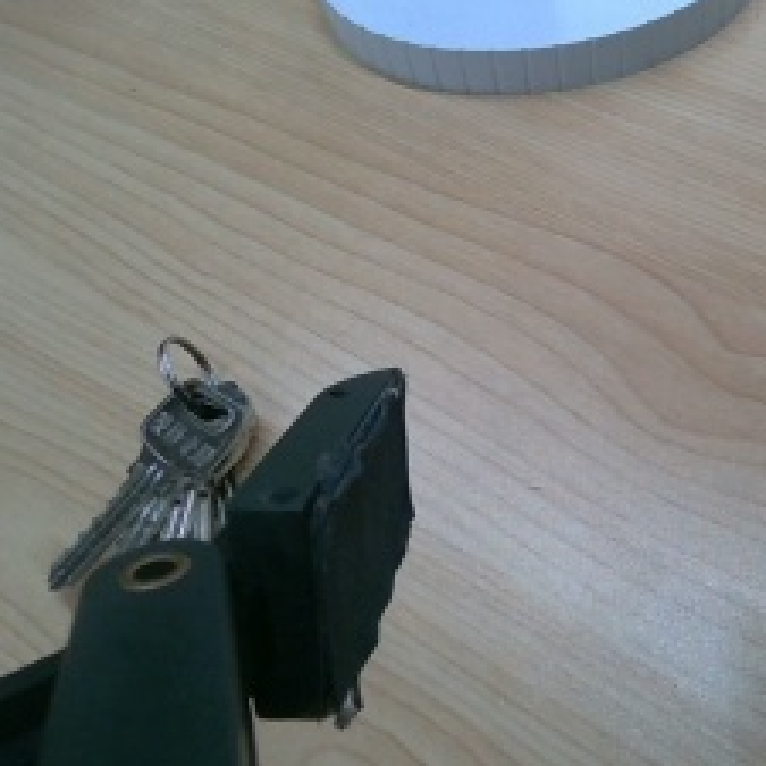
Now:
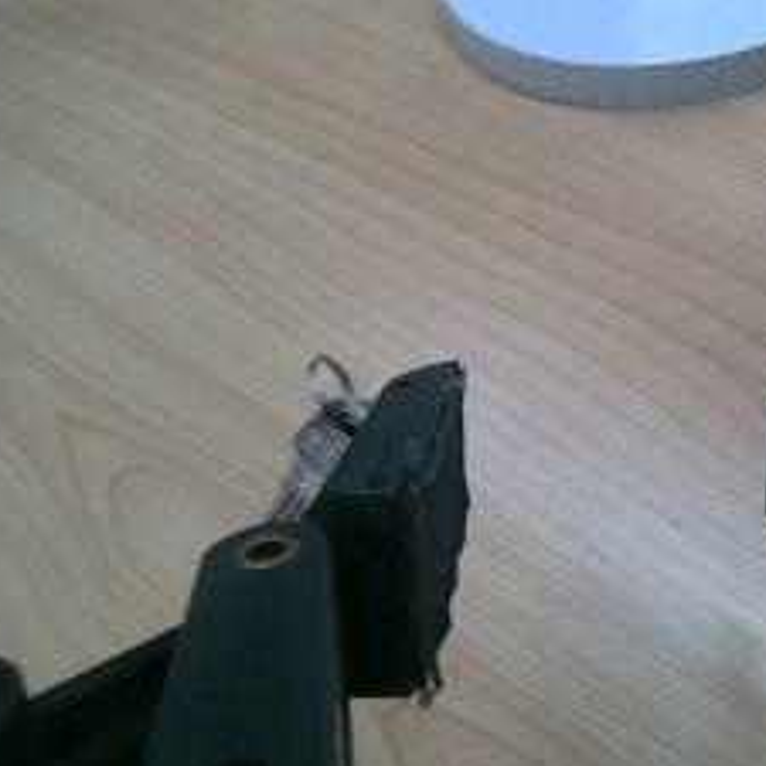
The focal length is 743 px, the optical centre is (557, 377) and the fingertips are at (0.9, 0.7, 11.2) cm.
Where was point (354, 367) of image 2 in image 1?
[215, 351]
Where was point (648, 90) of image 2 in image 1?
[521, 75]
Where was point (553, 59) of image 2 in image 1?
[426, 45]
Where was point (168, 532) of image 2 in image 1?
[8, 528]
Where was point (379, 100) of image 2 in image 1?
[252, 90]
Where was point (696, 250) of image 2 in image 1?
[563, 226]
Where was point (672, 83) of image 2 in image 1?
[544, 68]
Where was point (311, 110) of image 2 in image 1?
[182, 101]
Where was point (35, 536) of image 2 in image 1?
out of view
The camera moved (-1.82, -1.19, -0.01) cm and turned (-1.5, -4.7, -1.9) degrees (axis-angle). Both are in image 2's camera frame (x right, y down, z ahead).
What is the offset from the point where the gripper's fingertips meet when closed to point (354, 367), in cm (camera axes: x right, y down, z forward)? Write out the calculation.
Same point in image 1: (215, 351)
Lens distortion: small
Without the rotation = (215, 351) rotated by (1.5, 4.7, 1.9) degrees = (287, 323)
Parallax in x = 287 - 354 = -67 px
Pixels from centre = 287 - 557 = -270 px
Depth = (focal length · move right - pixels from centre · move ahead) / parallax = (743 · (-1.82) - (-270) · (-0.01)) / (-67) = (-1352.26 - 2.7) / (-67) = -1354.96 / (-67) = 20.2 cm
Right of the camera = (x - centre x) · depth / focal length = (354 - 557) · 20.2 / 743 = -5.5 cm
Down from the camera = (y - centre y) · depth / focal length = (367 - 377) · 20.2 / 743 = -0.3 cm
Offset = (right, down, depth) - fingertips = (-5.5, -0.3, 20.2) - (0.9, 0.7, 11.2) = (-6.4, -1.0, 9.0) cm
If I closed now, would that point be between the fingertips? no
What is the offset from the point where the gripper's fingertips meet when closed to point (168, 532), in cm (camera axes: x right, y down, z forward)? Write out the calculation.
Same point in image 1: (8, 528)
Lens distortion: small
Without the rotation = (8, 528) rotated by (1.5, 4.7, 1.9) degrees = (95, 484)
Parallax in x = 95 - 168 = -73 px
Pixels from centre = 95 - 557 = -462 px
Depth = (focal length · move right - pixels from centre · move ahead) / parallax = (743 · (-1.82) - (-462) · (-0.01)) / (-73) = (-1352.26 - 4.62) / (-73) = -1356.88 / (-73) = 18.6 cm
Right of the camera = (x - centre x) · depth / focal length = (168 - 557) · 18.6 / 743 = -9.7 cm
Down from the camera = (y - centre y) · depth / focal length = (532 - 377) · 18.6 / 743 = 3.9 cm
Offset = (right, down, depth) - fingertips = (-9.7, 3.9, 18.6) - (0.9, 0.7, 11.2) = (-10.6, 3.2, 7.4) cm
If I closed now, would that point be between the fingertips? no
